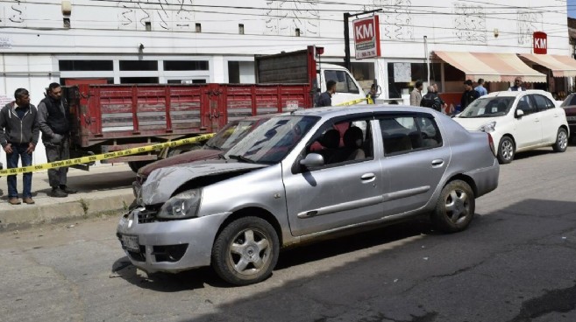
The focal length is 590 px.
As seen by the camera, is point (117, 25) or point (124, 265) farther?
point (117, 25)

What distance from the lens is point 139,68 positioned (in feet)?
54.1

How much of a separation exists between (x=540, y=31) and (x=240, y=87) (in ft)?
76.8

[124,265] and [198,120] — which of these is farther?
[198,120]

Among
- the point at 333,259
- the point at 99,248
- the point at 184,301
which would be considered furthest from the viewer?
the point at 99,248

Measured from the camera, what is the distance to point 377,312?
4523 mm

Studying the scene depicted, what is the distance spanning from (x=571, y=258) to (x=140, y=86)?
769 centimetres

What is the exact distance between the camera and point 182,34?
56.1 ft

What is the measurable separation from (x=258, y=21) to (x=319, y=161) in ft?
45.8

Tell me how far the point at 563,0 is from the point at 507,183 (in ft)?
82.9

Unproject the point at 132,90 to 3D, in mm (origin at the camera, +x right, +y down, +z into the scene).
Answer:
(-2786, -1267, 10619)

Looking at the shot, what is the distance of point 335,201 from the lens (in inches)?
226

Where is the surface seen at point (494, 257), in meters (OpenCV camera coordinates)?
(2.03, 0.95, 5.83)

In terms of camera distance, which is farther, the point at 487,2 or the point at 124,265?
the point at 487,2

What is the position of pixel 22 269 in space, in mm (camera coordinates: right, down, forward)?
(-2918, 1189, 6498)

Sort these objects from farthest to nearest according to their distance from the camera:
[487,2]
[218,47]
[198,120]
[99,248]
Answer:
[487,2] → [218,47] → [198,120] → [99,248]

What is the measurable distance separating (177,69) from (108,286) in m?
12.2

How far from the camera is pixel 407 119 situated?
6554 mm

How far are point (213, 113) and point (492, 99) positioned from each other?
6.49m

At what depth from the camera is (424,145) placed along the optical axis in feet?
21.5

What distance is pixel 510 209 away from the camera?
8123 millimetres

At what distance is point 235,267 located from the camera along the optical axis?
206 inches

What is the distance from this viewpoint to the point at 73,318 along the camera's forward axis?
473cm
